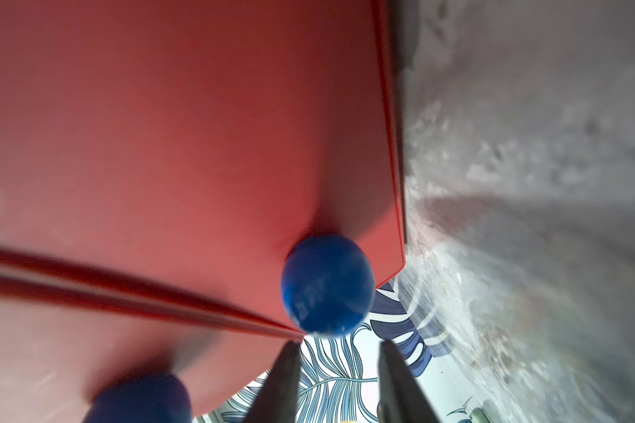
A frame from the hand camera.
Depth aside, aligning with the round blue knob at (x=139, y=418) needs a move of 5.6 cm left and 0.0 cm down.
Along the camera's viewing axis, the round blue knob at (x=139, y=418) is 8.0 cm out.
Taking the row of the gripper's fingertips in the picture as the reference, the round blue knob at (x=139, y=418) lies below it.
